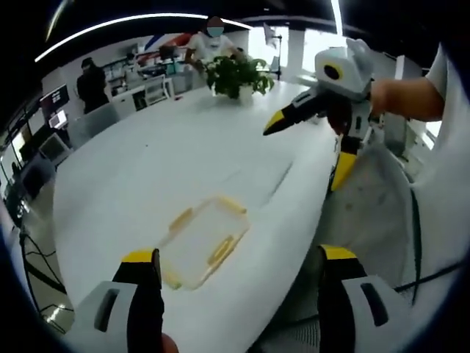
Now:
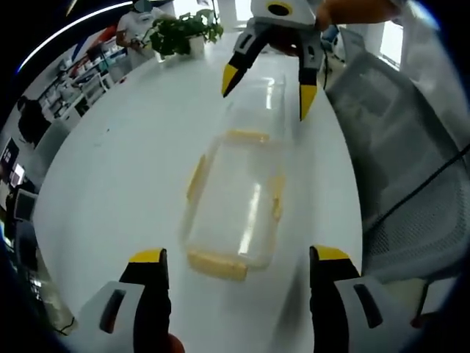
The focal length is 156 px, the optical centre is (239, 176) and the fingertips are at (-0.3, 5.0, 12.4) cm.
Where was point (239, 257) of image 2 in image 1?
[183, 278]
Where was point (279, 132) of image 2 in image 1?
[261, 205]
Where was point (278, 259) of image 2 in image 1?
[203, 291]
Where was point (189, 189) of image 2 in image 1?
[172, 225]
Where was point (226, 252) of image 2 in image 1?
[176, 272]
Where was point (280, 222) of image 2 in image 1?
[216, 270]
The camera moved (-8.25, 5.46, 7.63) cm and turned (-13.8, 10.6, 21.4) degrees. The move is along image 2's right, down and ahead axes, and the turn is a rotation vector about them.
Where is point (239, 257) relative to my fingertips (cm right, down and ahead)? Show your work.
Same point in image 1: (183, 278)
Lens distortion: too large to triangulate
Depth ≈ 15.4 cm
Right of the camera ≈ 0.1 cm
Down from the camera ≈ 8.7 cm
From the fingertips = (right, down, depth) − fingertips = (0.1, 8.7, 15.4) − (-0.3, 5.0, 12.4) = (0.4, 3.7, 3.0) cm
Would closing now pinch that exact spot? no
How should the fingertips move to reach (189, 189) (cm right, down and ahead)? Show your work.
Same point in image 1: (172, 225)
Lens distortion: too large to triangulate
Depth ≈ 19.8 cm
Right of the camera ≈ -6.5 cm
Down from the camera ≈ 1.7 cm
From the fingertips = (right, down, depth) − fingertips = (-6.5, 1.7, 19.8) − (-0.3, 5.0, 12.4) = (-6.2, -3.3, 7.4) cm
Would closing now pinch that exact spot? no
